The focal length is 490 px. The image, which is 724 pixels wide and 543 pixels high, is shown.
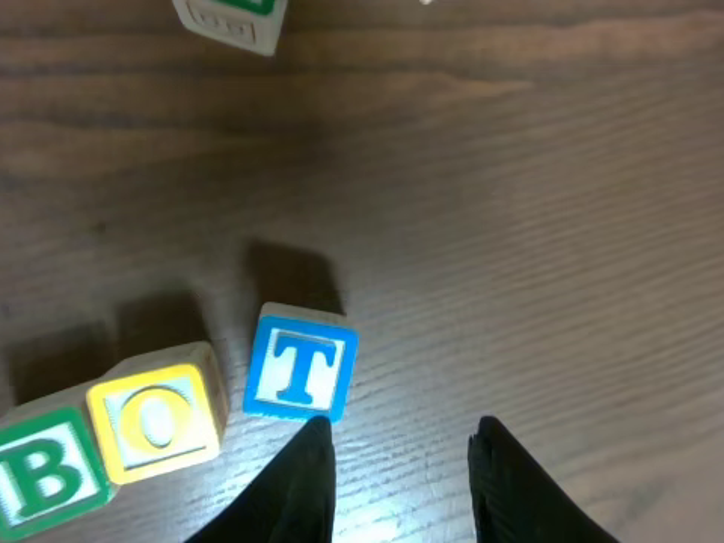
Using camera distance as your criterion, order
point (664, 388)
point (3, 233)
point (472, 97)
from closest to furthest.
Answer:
point (3, 233)
point (472, 97)
point (664, 388)

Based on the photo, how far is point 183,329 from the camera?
17.2cm

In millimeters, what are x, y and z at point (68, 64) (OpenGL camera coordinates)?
(-92, 65, -161)

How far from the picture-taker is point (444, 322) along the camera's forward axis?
0.187 meters

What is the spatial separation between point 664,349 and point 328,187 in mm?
161

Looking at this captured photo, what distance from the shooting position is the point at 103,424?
14.1 centimetres

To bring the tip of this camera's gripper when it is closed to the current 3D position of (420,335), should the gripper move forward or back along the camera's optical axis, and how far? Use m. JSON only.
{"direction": "forward", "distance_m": 0.091}

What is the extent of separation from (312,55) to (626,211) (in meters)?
0.140

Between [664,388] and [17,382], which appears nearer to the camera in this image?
[17,382]

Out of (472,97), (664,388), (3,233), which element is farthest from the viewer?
(664,388)

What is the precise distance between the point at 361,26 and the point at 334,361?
0.386 ft

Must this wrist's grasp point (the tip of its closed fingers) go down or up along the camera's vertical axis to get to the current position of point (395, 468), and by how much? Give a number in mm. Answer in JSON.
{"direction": "down", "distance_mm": 42}

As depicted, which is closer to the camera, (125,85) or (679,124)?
(125,85)

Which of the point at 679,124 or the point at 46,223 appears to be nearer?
the point at 46,223

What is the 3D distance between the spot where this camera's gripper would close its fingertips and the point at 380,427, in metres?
0.094

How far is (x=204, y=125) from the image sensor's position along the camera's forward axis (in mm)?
168

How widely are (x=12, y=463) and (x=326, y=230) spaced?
112 millimetres

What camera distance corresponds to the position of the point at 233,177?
171 millimetres

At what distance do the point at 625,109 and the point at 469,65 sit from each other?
70 millimetres

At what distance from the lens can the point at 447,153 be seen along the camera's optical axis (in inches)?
7.20

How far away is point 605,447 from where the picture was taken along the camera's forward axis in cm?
20.3

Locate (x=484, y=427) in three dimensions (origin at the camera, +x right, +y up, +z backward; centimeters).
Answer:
(2.2, -2.8, -8.6)

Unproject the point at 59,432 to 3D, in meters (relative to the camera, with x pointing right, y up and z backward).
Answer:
(-0.082, -0.044, -0.139)

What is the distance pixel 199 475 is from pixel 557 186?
172mm

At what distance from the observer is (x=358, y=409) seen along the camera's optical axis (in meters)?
0.184

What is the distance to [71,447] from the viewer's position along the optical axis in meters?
0.140

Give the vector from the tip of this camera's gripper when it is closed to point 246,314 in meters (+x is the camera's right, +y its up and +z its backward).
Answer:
(-0.046, 0.019, -0.080)
